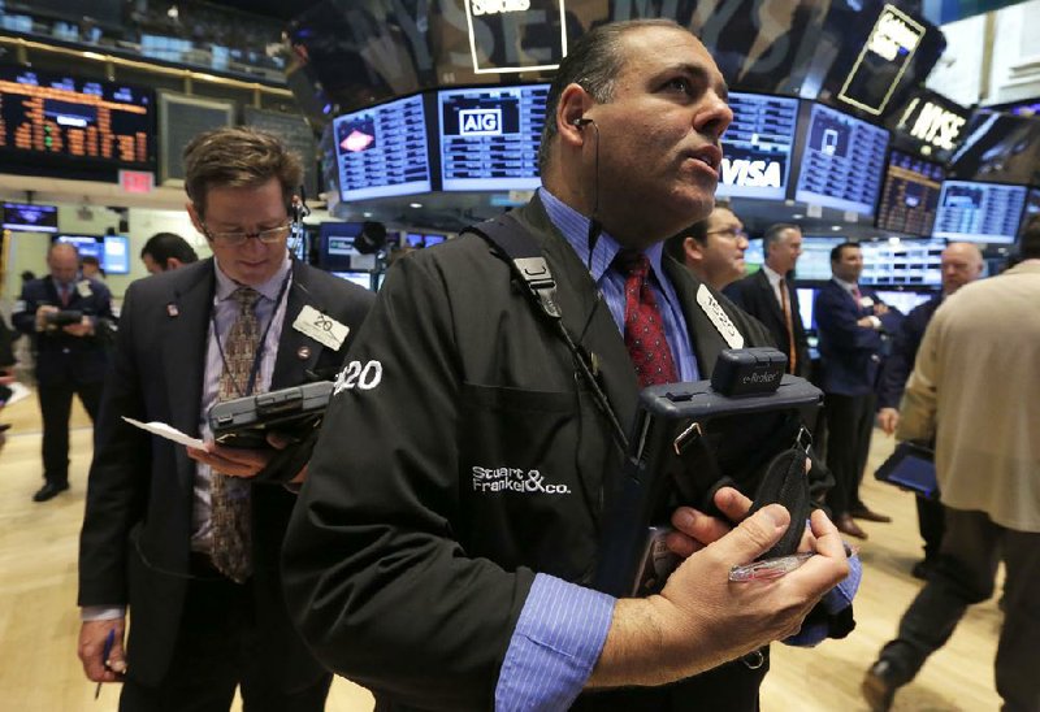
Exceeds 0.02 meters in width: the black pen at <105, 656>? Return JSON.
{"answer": false}

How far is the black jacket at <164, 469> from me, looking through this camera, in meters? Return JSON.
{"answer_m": 1.22}

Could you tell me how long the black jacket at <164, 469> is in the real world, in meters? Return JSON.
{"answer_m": 0.72}

